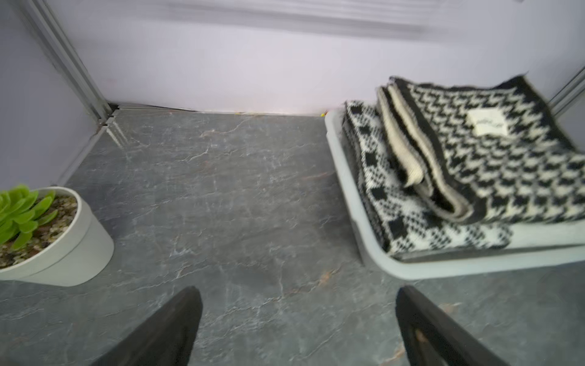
Q: Give the distance from the end effector fingertips to the potted succulent.
A: 25.6cm
